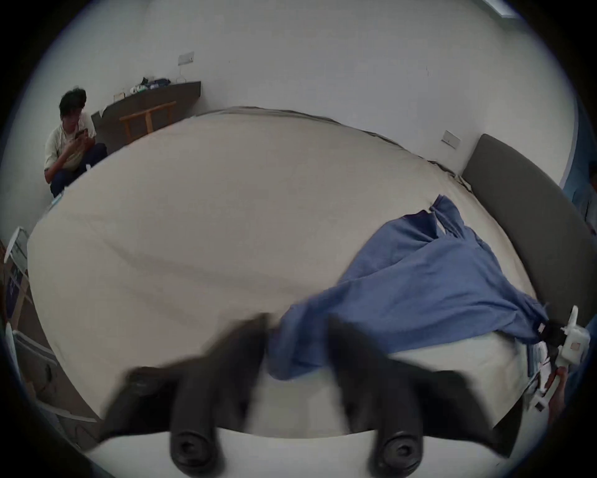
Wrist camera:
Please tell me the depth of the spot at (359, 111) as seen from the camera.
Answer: About 0.970 m.
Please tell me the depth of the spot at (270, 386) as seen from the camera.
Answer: About 0.119 m.
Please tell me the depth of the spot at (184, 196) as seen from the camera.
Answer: About 0.265 m.
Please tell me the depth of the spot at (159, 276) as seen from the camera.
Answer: About 0.164 m.
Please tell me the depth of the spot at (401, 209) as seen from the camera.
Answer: About 0.367 m.
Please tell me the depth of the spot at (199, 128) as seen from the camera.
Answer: About 0.566 m.
